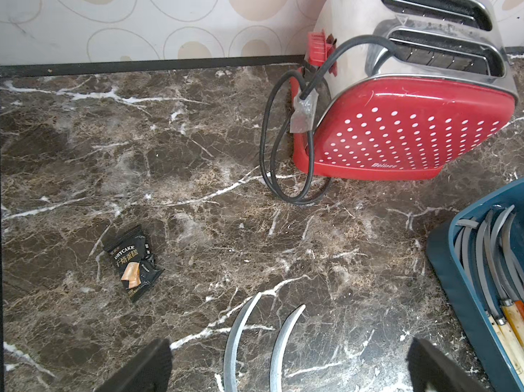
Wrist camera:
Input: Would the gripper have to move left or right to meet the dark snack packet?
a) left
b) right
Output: a) left
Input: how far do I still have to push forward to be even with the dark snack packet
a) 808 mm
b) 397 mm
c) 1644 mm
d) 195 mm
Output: d) 195 mm
